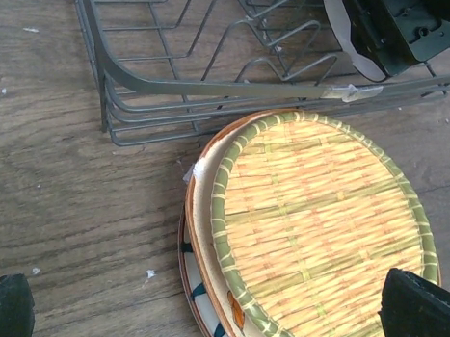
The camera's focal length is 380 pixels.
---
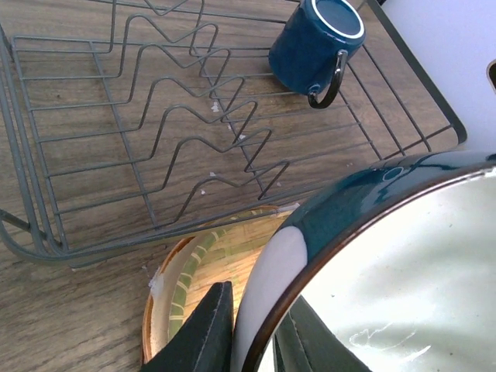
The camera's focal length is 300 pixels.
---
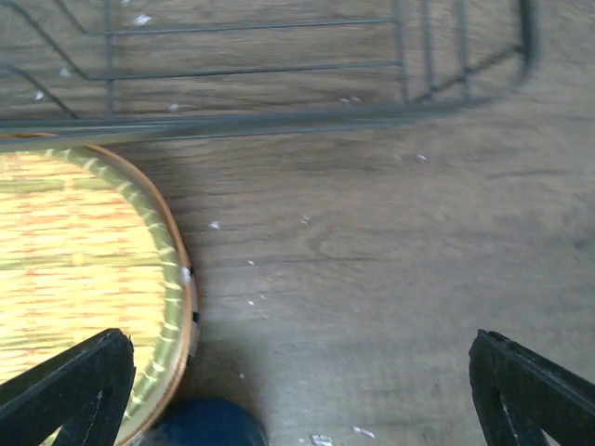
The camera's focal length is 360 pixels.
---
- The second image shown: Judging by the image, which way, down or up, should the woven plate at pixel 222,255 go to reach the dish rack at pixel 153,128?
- Up
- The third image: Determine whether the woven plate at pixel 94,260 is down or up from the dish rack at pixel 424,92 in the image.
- Down
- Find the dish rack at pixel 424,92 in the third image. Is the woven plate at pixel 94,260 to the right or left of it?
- Left
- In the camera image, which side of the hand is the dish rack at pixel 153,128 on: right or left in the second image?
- Left
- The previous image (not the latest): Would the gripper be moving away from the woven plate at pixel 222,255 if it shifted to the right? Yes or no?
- Yes
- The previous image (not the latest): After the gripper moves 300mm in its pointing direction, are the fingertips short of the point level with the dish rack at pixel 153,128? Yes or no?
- No
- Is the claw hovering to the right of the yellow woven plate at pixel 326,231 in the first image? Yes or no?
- No
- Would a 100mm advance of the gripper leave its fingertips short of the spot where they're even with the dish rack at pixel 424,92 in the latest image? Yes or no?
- Yes
